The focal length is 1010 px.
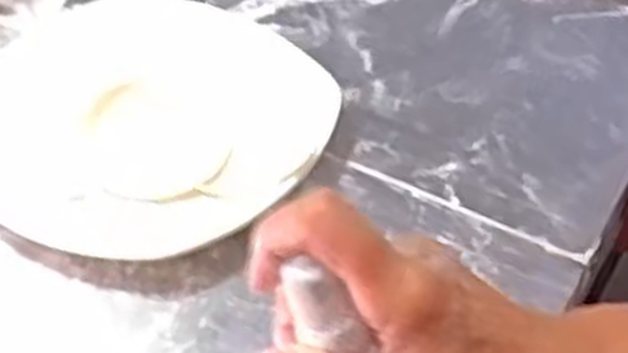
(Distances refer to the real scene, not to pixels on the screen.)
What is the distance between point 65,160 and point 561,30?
0.976 feet

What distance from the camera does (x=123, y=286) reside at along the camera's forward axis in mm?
476

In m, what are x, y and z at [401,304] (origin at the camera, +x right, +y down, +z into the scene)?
(0.028, 0.041, 0.323)

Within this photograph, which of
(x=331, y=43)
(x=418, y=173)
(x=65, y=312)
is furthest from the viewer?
(x=331, y=43)

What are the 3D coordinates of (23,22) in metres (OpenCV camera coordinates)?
(-0.168, -0.089, 0.611)

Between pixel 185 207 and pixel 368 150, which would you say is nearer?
pixel 185 207

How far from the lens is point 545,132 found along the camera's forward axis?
0.55 metres

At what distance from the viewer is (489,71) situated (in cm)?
58.1

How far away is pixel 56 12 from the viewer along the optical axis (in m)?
0.62

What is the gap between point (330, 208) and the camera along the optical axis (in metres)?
0.33

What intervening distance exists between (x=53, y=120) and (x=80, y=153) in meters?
0.03

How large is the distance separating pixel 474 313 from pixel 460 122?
235mm

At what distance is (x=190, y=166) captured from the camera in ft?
1.67

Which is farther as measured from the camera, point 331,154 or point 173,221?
point 331,154

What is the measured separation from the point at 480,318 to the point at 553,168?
213mm

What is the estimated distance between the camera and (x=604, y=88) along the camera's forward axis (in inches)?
22.40

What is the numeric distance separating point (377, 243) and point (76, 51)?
0.31m

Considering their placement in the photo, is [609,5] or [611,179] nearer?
[611,179]

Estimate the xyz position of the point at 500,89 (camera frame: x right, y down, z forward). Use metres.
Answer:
(0.106, -0.049, 0.571)

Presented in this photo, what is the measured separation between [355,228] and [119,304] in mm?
182

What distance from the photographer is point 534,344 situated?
336 mm

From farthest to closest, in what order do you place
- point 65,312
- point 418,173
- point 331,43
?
1. point 331,43
2. point 418,173
3. point 65,312

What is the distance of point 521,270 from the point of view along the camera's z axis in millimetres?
480
